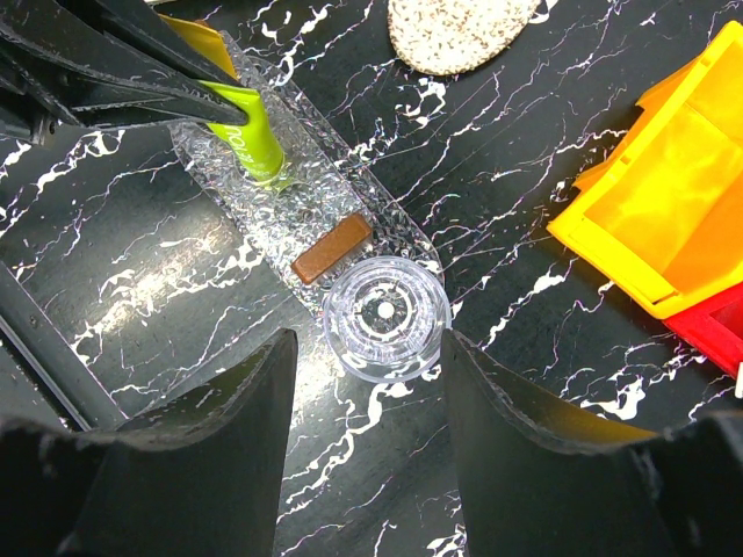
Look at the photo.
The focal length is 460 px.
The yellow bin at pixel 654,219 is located 35 centimeters from the end effector's fingertips.
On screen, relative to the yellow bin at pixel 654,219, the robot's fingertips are lower.
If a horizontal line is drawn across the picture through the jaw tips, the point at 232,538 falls below it.
